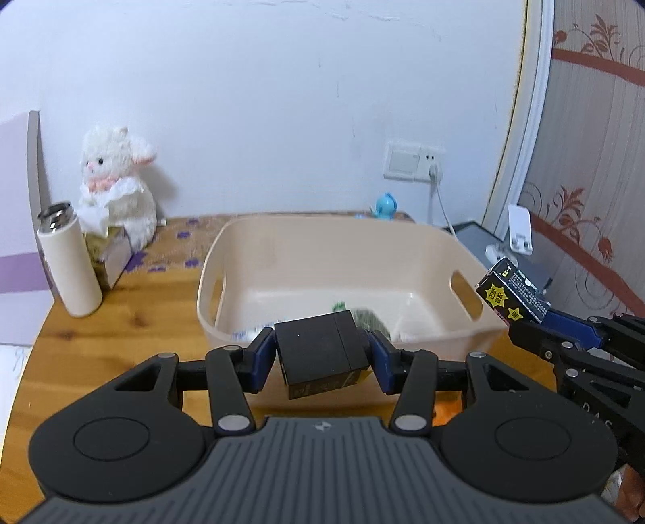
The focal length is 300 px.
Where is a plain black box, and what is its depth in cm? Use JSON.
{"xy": [321, 352], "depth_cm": 13.5}
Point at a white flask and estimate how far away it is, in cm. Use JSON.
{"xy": [69, 262], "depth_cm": 28.4}
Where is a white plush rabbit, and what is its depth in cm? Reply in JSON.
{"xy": [117, 181], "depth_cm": 41.0}
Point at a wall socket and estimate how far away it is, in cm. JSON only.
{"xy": [413, 161], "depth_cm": 68.7}
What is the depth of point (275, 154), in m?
0.590
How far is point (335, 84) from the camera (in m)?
0.537
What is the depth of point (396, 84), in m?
0.567
